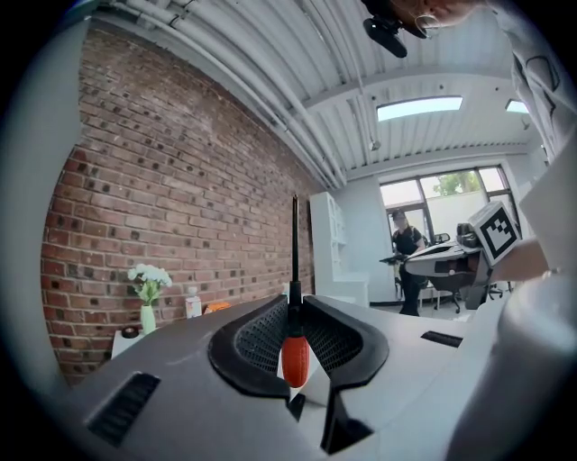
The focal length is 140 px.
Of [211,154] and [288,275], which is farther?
[288,275]

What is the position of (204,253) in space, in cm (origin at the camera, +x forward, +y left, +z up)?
(67.2, 48.8, -13.1)

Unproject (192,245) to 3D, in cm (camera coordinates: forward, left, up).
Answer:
(62.2, 52.6, -8.2)

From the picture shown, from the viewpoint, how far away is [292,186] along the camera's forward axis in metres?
1.64

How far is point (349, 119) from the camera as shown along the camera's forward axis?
1583 mm

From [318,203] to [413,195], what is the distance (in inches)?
91.23

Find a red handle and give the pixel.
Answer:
[295,357]

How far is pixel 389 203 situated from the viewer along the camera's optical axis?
258.9 cm

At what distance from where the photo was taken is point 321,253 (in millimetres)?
1659

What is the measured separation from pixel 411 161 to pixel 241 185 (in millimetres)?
3162

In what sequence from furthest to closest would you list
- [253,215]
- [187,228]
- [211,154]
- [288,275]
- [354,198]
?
[354,198] > [288,275] > [253,215] > [211,154] > [187,228]

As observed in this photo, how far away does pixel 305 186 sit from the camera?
6.437 ft

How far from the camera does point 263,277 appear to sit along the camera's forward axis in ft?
3.37

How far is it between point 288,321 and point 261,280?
97.8 centimetres

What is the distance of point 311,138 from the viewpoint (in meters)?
1.85

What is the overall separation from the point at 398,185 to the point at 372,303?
8.356ft

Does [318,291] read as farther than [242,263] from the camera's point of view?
Yes

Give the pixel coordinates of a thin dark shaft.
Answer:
[295, 244]

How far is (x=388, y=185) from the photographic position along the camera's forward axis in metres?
2.64
